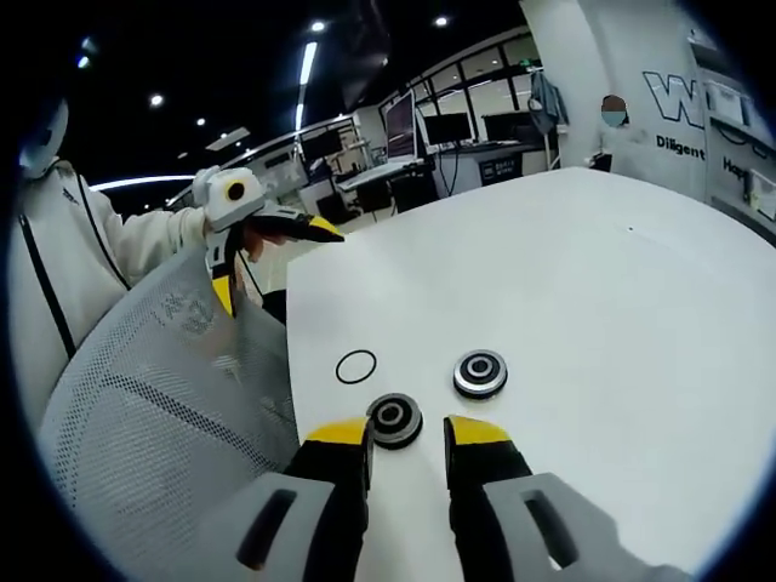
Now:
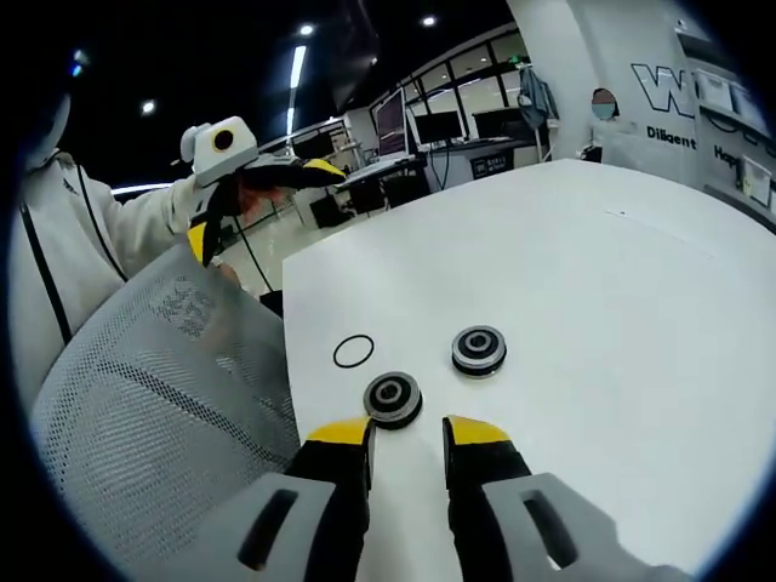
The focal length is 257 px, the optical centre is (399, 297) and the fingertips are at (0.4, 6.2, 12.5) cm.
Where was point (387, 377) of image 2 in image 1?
[389, 399]
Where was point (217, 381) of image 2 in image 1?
[221, 392]
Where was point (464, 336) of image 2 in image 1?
[467, 360]
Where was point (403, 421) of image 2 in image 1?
[403, 442]
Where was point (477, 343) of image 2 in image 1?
[478, 368]
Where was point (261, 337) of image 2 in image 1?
[263, 344]
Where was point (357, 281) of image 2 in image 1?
[361, 292]
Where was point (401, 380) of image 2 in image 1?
[403, 402]
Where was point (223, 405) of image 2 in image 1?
[227, 418]
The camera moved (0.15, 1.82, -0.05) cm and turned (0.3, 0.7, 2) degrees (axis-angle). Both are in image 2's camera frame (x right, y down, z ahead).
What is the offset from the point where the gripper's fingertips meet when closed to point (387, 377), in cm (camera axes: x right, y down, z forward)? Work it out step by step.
In image 1: (389, 399)
Lens distortion: too large to triangulate
Depth by eye ≈ 18.4 cm
Right of the camera ≈ -0.9 cm
Down from the camera ≈ 6.0 cm
From the fingertips = (right, down, depth) − fingertips = (-0.9, 6.0, 18.4) − (0.4, 6.2, 12.5) = (-1.3, -0.2, 5.9) cm
Between the fingers? no
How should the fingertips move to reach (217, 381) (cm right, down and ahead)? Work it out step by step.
In image 1: (221, 392)
Lens distortion: too large to triangulate
Depth by eye ≈ 18.3 cm
Right of the camera ≈ -16.7 cm
Down from the camera ≈ 7.7 cm
From the fingertips = (right, down, depth) − fingertips = (-16.7, 7.7, 18.3) − (0.4, 6.2, 12.5) = (-17.1, 1.5, 5.8) cm
Between the fingers? no
